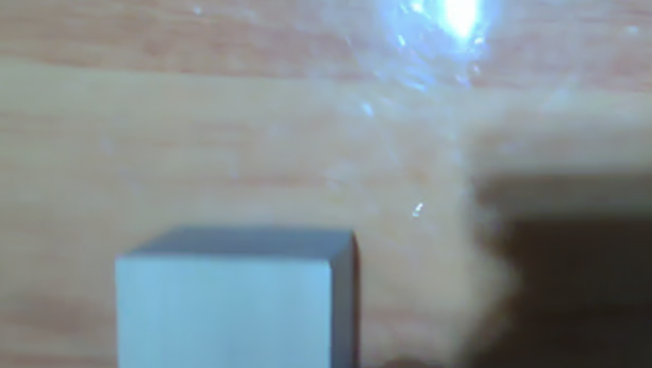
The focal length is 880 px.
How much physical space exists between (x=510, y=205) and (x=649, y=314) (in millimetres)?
56

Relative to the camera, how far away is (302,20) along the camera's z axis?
0.909 ft

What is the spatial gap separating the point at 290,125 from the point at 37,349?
0.388ft

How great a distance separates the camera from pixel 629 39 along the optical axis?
0.862 feet

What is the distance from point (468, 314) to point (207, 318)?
92mm

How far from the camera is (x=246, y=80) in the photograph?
0.28 metres

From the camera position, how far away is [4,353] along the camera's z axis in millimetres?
308

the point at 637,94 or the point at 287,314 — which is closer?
the point at 287,314

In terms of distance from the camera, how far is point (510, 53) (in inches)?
10.58

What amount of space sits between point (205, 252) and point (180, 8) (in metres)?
0.09

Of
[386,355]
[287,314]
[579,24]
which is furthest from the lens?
[386,355]

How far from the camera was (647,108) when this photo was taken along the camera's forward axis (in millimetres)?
265

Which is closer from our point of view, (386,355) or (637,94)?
(637,94)

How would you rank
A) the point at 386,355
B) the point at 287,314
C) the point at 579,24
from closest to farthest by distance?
1. the point at 287,314
2. the point at 579,24
3. the point at 386,355

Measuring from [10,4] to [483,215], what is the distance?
0.542 feet

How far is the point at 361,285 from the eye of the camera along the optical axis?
286 mm

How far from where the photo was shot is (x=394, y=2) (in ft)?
0.89

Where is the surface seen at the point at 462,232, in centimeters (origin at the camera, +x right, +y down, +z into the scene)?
(4.3, 1.5, 27.8)

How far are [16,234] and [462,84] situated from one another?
0.513 ft

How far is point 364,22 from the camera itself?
0.27 m

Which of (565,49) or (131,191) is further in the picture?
(131,191)

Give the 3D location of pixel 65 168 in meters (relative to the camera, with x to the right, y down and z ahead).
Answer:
(-0.086, -0.005, 0.296)

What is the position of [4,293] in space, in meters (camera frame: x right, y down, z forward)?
(-0.109, 0.037, 0.305)
